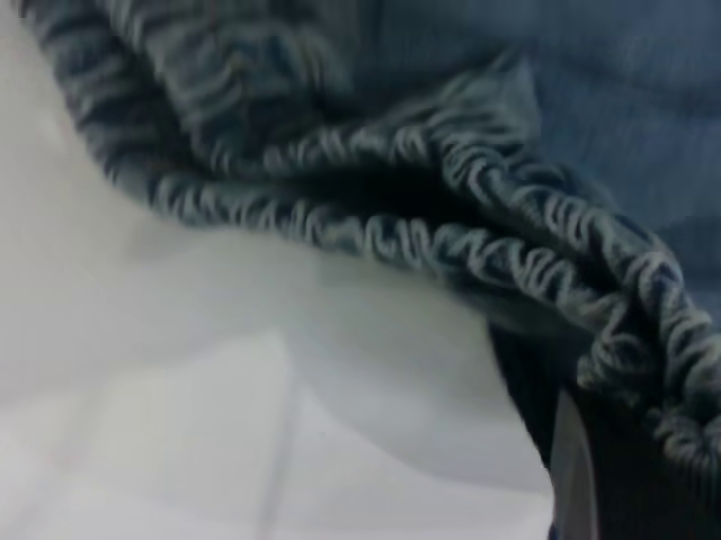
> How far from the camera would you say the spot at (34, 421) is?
Around 0.177 m
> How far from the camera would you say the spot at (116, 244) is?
Around 0.176 m
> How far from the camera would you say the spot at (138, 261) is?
Around 0.179 m
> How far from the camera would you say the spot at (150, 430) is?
Around 0.190 m
